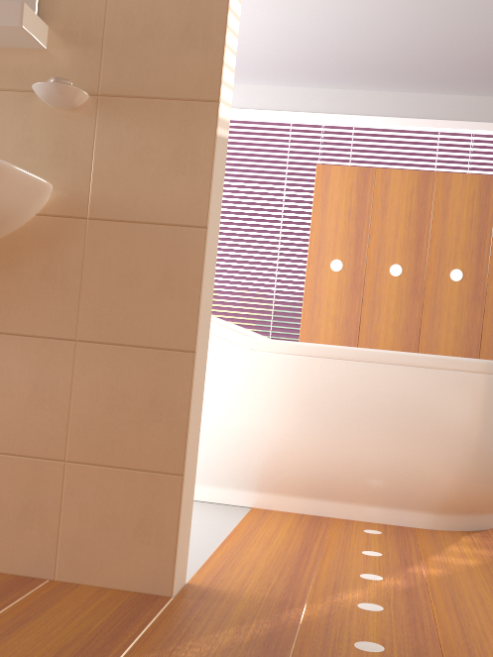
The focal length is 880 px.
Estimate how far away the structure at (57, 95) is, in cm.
187.6
